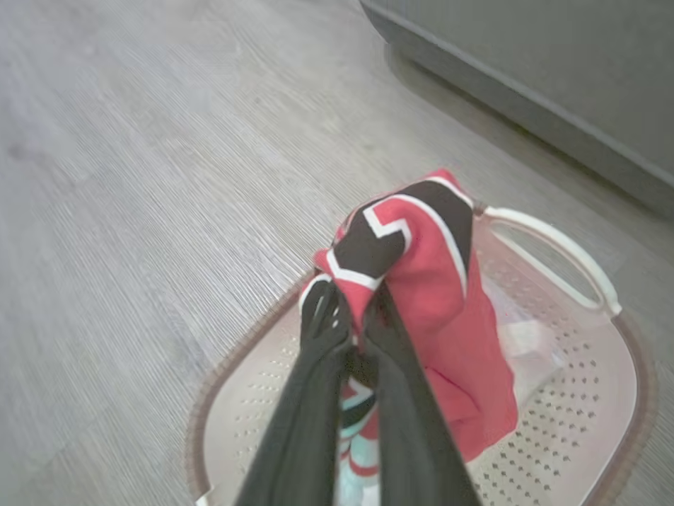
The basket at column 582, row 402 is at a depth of 25.3 cm.
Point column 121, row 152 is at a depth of 55.3 cm.
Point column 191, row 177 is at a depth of 51.6 cm.
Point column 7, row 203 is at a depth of 55.9 cm.
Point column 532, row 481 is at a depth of 24.3 cm.
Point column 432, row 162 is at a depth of 46.0 cm.
